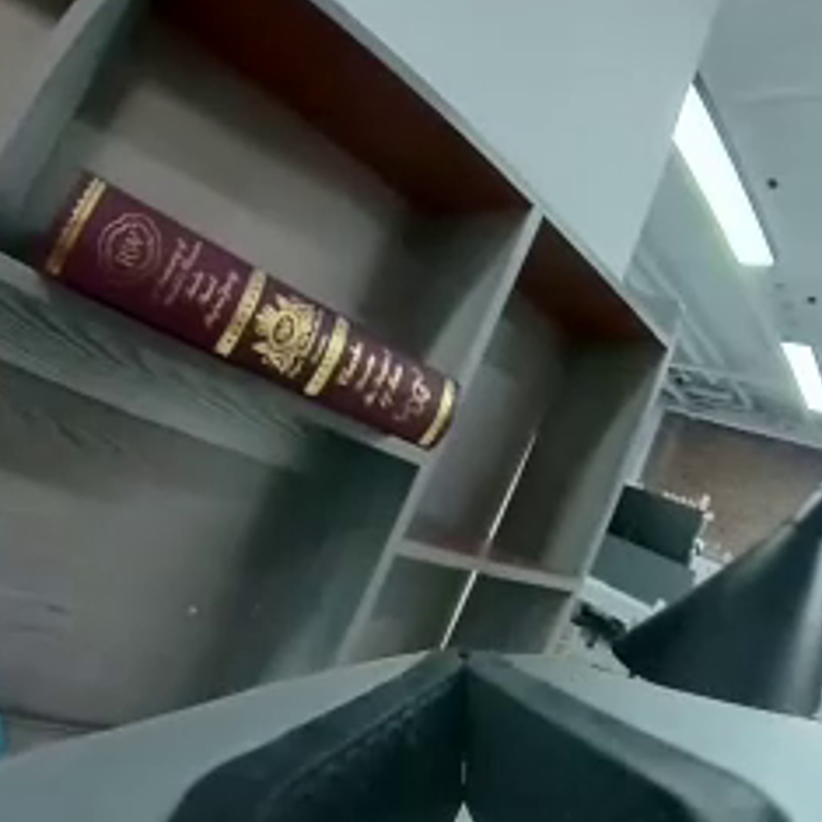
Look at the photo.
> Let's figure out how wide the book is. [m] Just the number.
0.042
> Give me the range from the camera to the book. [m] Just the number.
0.180
